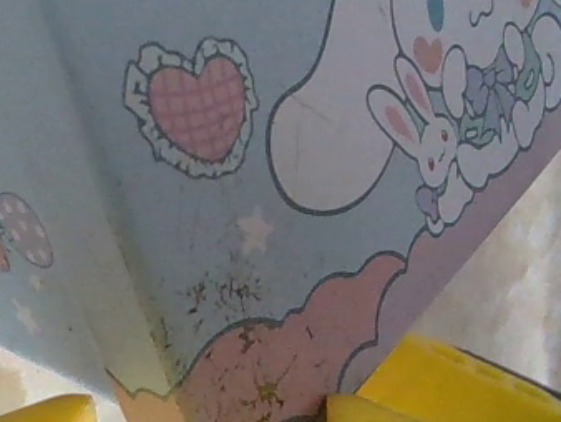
- Euclidean distance the pale blue rectangular cartoon tin near x=173, y=37 to the spot at pixel x=482, y=130: 73 millimeters
- est. distance the spot at pixel x=123, y=108 to the spot at pixel x=206, y=258: 20 millimeters
- depth at the spot at pixel x=321, y=29: 87 millimeters
